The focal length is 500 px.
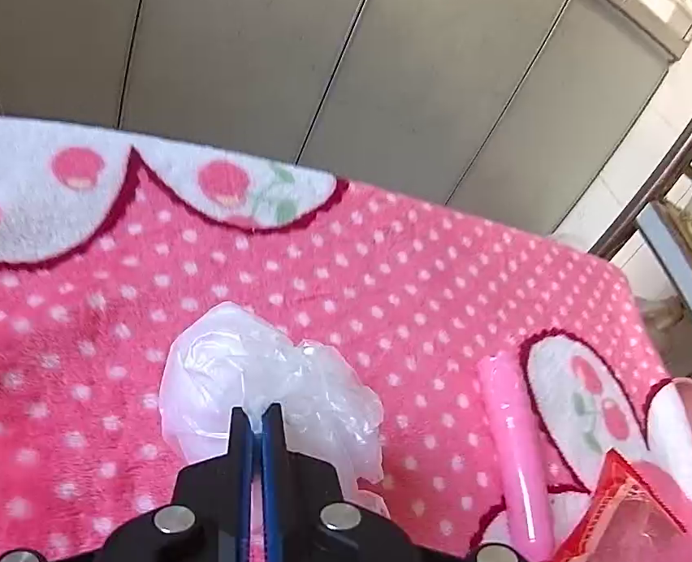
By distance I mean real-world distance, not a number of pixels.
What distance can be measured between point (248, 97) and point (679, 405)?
90.8cm

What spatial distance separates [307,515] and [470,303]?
0.240 metres

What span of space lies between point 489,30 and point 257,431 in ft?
3.319

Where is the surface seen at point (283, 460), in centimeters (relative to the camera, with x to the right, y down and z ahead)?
(-1.2, 3.6, 9.6)

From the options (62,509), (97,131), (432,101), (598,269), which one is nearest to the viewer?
(62,509)

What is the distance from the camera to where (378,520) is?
0.260ft

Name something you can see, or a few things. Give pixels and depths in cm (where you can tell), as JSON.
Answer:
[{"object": "wrapper", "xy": [617, 525], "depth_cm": 19.5}, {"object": "crumpled clear plastic bag", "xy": [261, 386]}]

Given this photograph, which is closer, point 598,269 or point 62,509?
point 62,509

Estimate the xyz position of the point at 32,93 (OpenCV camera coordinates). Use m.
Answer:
(-0.628, -0.400, 0.833)

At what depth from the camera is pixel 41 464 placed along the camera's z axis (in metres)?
0.140

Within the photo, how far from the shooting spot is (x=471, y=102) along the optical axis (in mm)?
1031

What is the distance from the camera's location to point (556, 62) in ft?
3.179

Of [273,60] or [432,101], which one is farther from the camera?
[432,101]

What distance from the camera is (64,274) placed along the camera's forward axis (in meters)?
0.194

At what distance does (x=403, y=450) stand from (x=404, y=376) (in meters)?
0.040

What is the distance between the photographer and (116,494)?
0.148 m

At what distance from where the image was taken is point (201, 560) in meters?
0.069

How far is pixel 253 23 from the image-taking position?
0.836m
